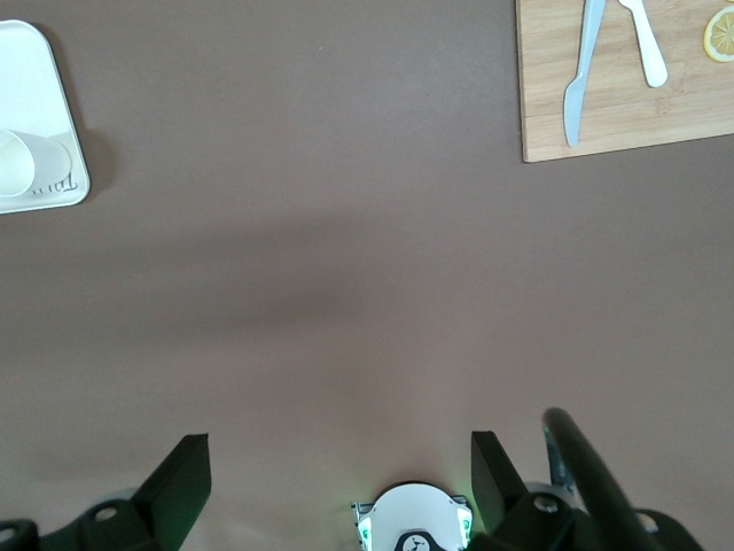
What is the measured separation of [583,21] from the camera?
1.706ft

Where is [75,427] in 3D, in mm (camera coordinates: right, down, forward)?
(-470, 240, 701)

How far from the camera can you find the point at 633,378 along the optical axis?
0.659 m

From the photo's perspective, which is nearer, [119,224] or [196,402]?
[119,224]

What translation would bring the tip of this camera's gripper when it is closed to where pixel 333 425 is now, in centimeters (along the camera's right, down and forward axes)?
(-4.6, 17.1, 52.8)

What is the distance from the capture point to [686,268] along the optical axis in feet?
1.998

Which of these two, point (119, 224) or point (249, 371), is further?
point (249, 371)

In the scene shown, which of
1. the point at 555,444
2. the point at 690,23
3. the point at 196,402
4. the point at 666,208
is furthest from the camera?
the point at 196,402

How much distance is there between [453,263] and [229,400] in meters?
0.397

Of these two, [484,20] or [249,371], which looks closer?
[484,20]

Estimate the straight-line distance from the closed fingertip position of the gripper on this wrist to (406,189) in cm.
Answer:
46.2

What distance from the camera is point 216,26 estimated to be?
0.535m

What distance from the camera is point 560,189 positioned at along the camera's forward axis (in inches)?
22.94

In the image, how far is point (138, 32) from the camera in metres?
0.538

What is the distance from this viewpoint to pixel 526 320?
636mm

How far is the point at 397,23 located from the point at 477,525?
74.5 cm

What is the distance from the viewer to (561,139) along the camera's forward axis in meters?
0.559

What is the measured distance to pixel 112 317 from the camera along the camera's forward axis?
64.6 centimetres

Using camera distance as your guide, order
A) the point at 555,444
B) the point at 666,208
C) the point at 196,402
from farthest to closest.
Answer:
the point at 196,402
the point at 666,208
the point at 555,444

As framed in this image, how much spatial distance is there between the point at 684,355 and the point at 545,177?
0.346m

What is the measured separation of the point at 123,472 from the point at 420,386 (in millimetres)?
511

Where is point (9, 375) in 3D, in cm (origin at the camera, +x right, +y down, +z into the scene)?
(-55.4, 15.2, 67.7)

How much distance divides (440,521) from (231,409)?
0.364 metres

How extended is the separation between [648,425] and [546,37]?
58.3 centimetres

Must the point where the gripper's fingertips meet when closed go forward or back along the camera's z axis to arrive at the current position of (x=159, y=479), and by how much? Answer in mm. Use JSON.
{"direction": "back", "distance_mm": 45}

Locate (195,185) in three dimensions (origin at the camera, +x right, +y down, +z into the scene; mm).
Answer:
(-232, -123, 589)

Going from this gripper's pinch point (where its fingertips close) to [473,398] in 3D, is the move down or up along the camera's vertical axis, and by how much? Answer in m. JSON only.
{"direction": "down", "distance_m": 0.125}
